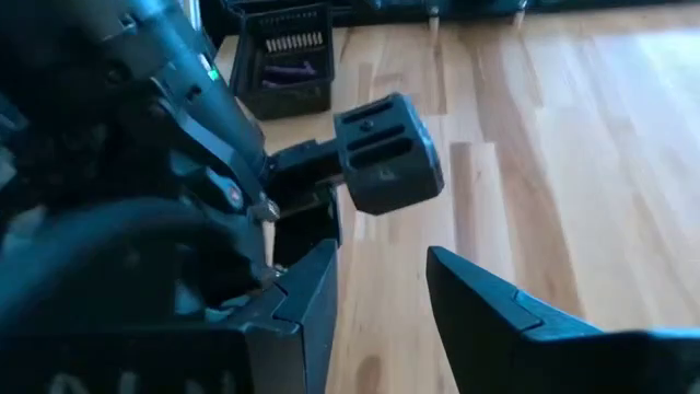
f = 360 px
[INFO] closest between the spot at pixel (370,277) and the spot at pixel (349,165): The spot at pixel (349,165).
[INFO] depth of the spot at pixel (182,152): 4 in.
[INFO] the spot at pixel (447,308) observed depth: 3 in.
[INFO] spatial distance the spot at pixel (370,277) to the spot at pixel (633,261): 8 in.
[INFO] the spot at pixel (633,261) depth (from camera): 11 in.
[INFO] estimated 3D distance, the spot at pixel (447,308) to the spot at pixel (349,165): 2 in.
